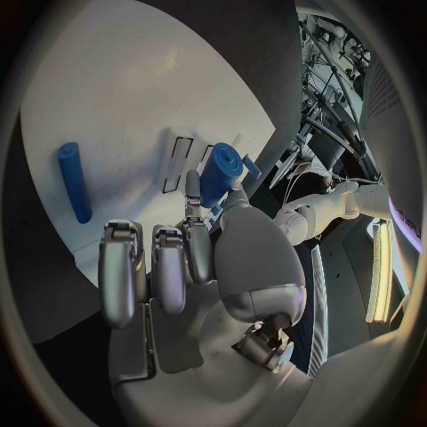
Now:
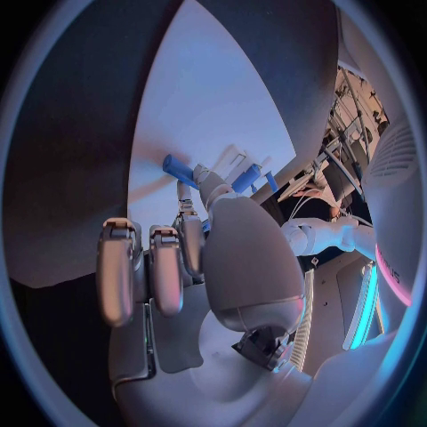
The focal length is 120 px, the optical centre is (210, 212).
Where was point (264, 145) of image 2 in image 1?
[225, 121]
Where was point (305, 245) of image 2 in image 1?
[306, 228]
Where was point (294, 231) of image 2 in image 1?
[291, 217]
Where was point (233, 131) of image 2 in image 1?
[160, 110]
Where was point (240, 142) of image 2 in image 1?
[181, 124]
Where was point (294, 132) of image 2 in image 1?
[265, 97]
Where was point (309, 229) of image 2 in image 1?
[307, 210]
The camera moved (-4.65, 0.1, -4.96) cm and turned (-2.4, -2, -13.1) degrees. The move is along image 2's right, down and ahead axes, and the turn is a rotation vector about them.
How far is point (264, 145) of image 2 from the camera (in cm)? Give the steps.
In image 1: (225, 121)
Lens distortion: too large to triangulate
Estimated depth: about 17.6 cm
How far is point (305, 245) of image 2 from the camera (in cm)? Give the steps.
In image 1: (306, 228)
Lens distortion: too large to triangulate
Estimated depth: about 33.9 cm
